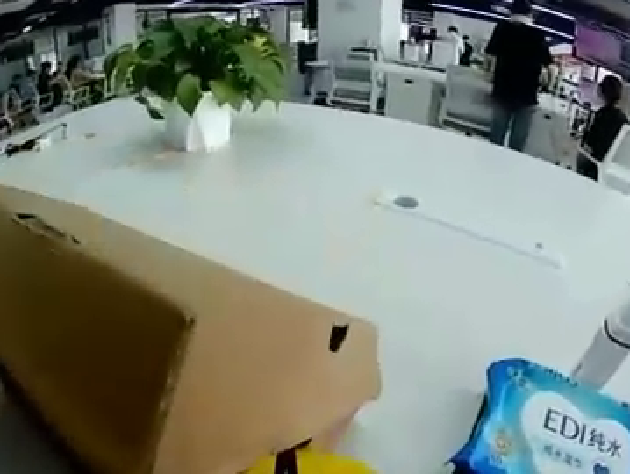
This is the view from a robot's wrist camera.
Relative to the camera, pixel x=334, y=169 sits at a depth of 65.7 centimeters.
Out of pixel x=85, y=69 and pixel x=471, y=409, the one further from the camera is pixel x=85, y=69.
The distance of pixel x=404, y=158 from pixel x=334, y=169 is about 17.4 centimeters.
Pixel x=406, y=6 lies at a distance from pixel x=85, y=69 of about 548.5 centimeters.
Pixel x=406, y=6 appears at a camera distance of 541.0 centimeters.
The depth at pixel x=404, y=158 is 73.7 centimeters.
Between pixel x=190, y=28 and pixel x=462, y=92, the one closer to the camera is pixel x=190, y=28.
